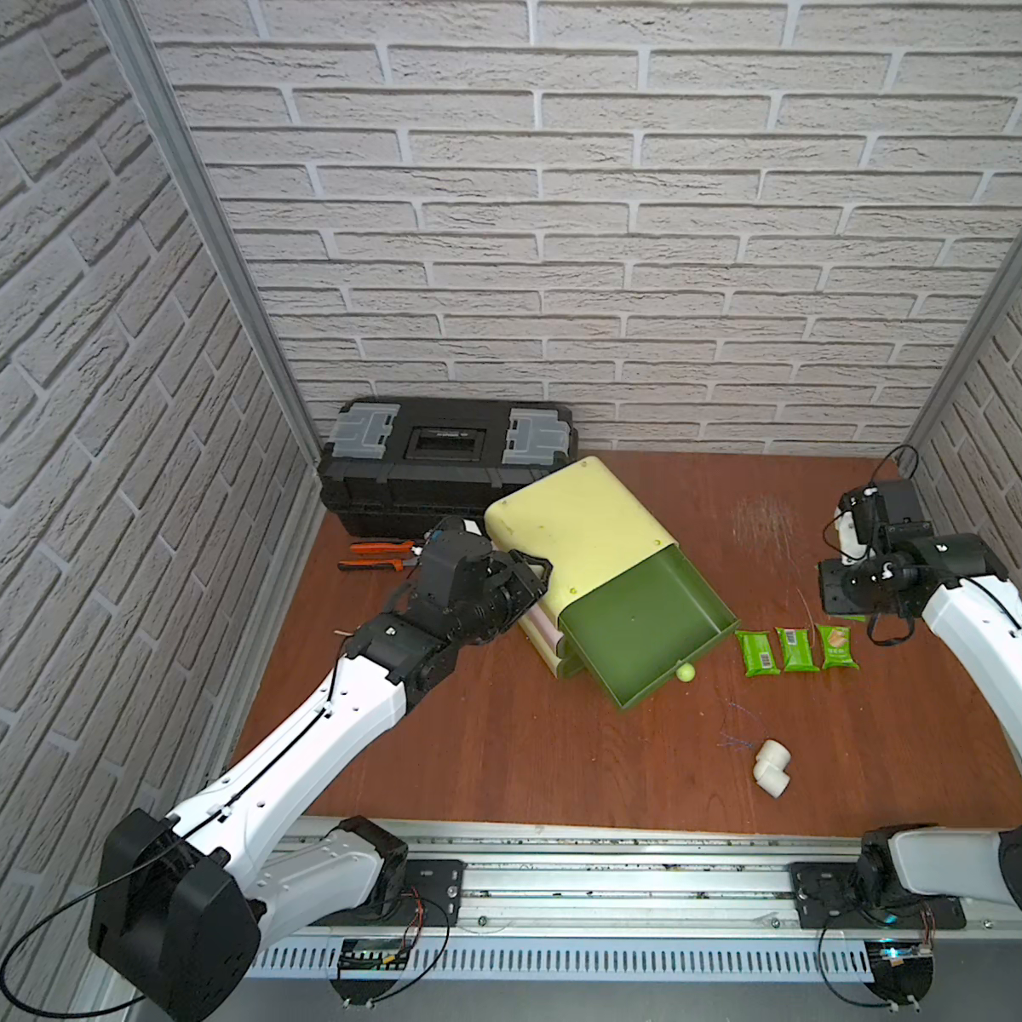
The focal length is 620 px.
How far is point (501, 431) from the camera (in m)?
1.02
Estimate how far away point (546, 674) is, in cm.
93.3
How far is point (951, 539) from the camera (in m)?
0.57
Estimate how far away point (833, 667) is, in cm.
94.9
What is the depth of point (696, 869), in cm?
79.0
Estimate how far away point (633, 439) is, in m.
1.25
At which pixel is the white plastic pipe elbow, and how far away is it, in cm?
(772, 760), 83.6 cm
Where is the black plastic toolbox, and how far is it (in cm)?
(387, 467), 97.2 cm
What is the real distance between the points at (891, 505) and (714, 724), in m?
0.44
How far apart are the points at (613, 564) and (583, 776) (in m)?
0.30
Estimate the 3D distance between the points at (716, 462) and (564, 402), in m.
0.33
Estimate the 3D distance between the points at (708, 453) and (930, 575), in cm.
73.4
